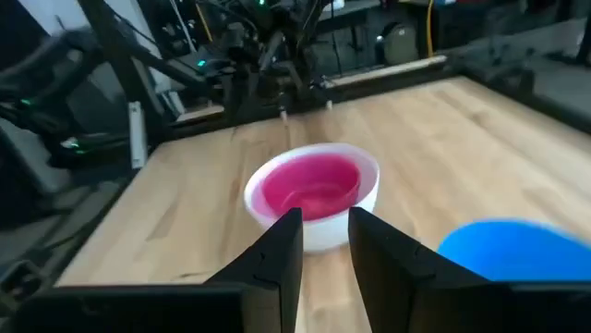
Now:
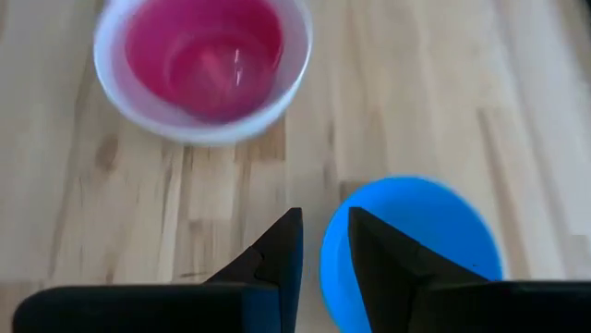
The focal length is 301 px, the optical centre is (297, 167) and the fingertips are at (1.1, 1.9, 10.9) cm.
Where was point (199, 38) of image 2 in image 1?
[303, 192]
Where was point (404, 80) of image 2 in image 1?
[453, 188]
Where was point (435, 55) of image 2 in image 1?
[468, 171]
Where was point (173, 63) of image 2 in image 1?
[286, 202]
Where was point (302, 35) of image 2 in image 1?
[372, 173]
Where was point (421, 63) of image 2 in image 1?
[460, 177]
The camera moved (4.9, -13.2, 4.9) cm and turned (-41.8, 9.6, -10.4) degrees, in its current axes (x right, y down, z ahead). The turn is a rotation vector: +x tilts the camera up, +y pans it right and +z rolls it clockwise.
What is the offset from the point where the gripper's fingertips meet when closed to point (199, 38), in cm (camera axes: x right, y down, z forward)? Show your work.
Match in image 1: (303, 192)
Lens distortion: small
Corrected for the turn = (303, 192) rotated by (41.8, -9.6, 10.4) degrees = (264, -65)
Shift in y = -65 - 38 = -103 px
Pixels from centre = -65 - 167 = -232 px
Depth = (focal length · move down - pixels from centre · move ahead) / shift = (301 · (-13.2) - (-232) · 4.9) / (-103) = (-3973.2 - (-1136.8)) / (-103) = -2836.4 / (-103) = 27.5 cm
Right of the camera = (x - centre x) · depth / focal length = (199 - 297) · 27.5 / 301 = -9.0 cm
Down from the camera = (y - centre y) · depth / focal length = (38 - 167) · 27.5 / 301 = -11.8 cm
Offset = (right, down, depth) - fingertips = (-9.0, -11.8, 27.5) - (1.1, 1.9, 10.9) = (-10.1, -13.7, 16.6) cm
Between the fingers? no
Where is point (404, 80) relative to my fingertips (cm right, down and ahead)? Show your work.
Match in image 1: (453, 188)
Lens distortion: small
Corrected for the turn = (453, 188) rotated by (41.8, -9.6, 10.4) degrees = (432, -25)
Shift in y = -25 - 80 = -105 px
Pixels from centre = -25 - 167 = -192 px
Depth = (focal length · move down - pixels from centre · move ahead) / shift = (301 · (-13.2) - (-192) · 4.9) / (-105) = (-3973.2 - (-940.8)) / (-105) = -3032.4 / (-105) = 28.9 cm
Right of the camera = (x - centre x) · depth / focal length = (404 - 297) · 28.9 / 301 = 10.3 cm
Down from the camera = (y - centre y) · depth / focal length = (80 - 167) · 28.9 / 301 = -8.4 cm
Offset = (right, down, depth) - fingertips = (10.3, -8.4, 28.9) - (1.1, 1.9, 10.9) = (9.2, -10.3, 18.0) cm
Between the fingers? no
